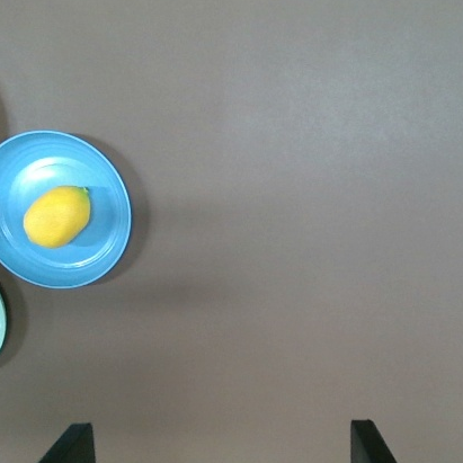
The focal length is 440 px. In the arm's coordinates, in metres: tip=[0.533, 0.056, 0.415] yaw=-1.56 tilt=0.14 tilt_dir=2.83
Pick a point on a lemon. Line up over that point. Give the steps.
Lemon: pixel (59, 215)
Going straight down, the gripper lands at: (255, 234)
Error right in the image ≈ -0.231 m
Error up in the image ≈ 0.036 m
Image right, in the arm's axes = (cos(yaw), sin(yaw)) = (cos(-1.56), sin(-1.56)) = (0.011, -1.000)
Image up, in the arm's axes = (-sin(yaw), cos(yaw)) = (1.000, 0.011)
Move = error right × image right + error up × image up = -0.231 × (0.011, -1.000) + 0.036 × (1.000, 0.011) = (0.033, 0.231) m
New position = tip + move = (0.533, 0.056) + (0.033, 0.231) = (0.566, 0.287) m
Distance to move = √(0.033² + 0.231²) = 0.233 m
Lined up before moving (within 0.02 m)? 0.233 ≥ 0.02, so no
